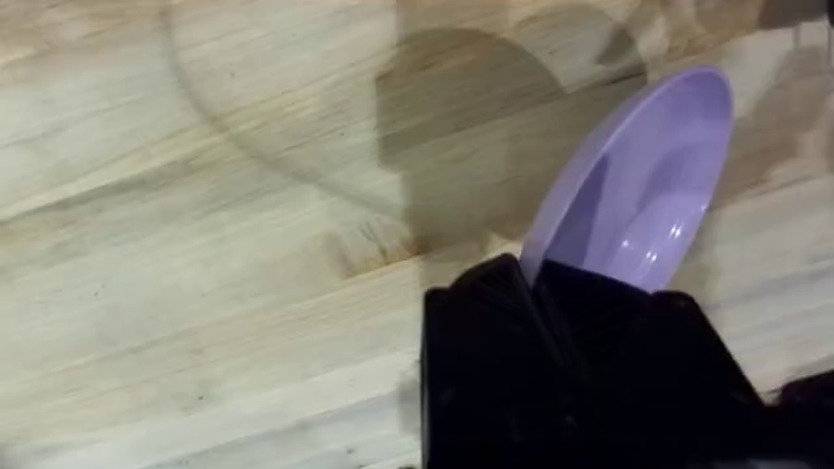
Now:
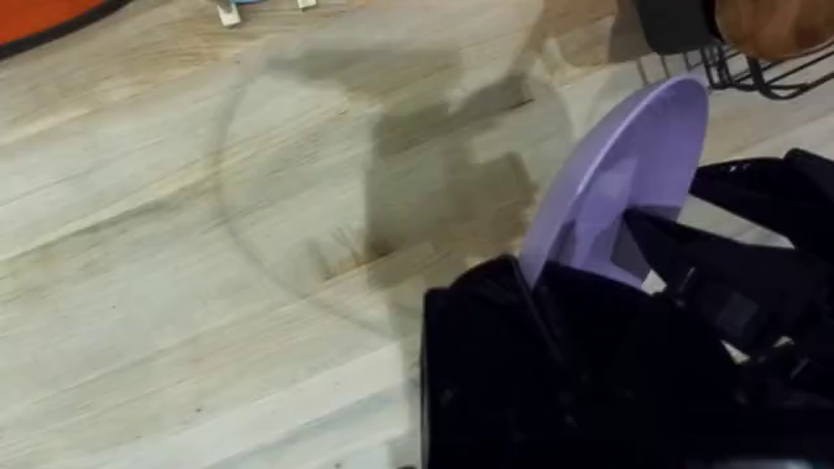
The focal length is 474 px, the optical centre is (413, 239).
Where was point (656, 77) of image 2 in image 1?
[812, 51]
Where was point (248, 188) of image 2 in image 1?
[255, 167]
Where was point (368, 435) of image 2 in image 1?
[384, 428]
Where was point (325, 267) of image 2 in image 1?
[346, 264]
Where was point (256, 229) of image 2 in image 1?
[265, 217]
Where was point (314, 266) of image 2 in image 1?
[334, 262]
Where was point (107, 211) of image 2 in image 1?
[76, 185]
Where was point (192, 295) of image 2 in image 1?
[189, 285]
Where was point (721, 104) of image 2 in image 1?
out of view
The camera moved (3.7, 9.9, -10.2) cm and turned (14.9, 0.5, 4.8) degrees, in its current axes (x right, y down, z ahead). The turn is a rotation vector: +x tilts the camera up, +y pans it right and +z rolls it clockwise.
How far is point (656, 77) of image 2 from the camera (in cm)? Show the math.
Same point in image 1: (812, 51)
Lens distortion: small
With the camera's turn undone = (812, 51) rotated by (-14.9, -0.5, -4.8) degrees = (766, 154)
Disparity in x = 766 - 656 = 110 px
Pixels from centre = 766 - 413 = 353 px
Depth = (focal length * move right - pixels from centre * move ahead) / disparity = (474 * 3.7 - 353 * (-10.2)) / 110 = (1753.8 - (-3600.6)) / 110 = 5354.4 / 110 = 48.7 cm
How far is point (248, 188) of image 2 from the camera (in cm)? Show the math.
Same point in image 1: (255, 167)
Lens distortion: small
With the camera's turn undone = (255, 167) rotated by (-14.9, -0.5, -4.8) degrees = (250, 305)
Disparity in y = 305 - 188 = 117 px
Pixels from centre = 305 - 239 = 66 px
Depth = (focal length * move down - pixels from centre * move ahead) / disparity = (474 * 9.9 - 66 * (-10.2)) / 117 = (4692.6 - (-673.2)) / 117 = 5365.8 / 117 = 45.9 cm
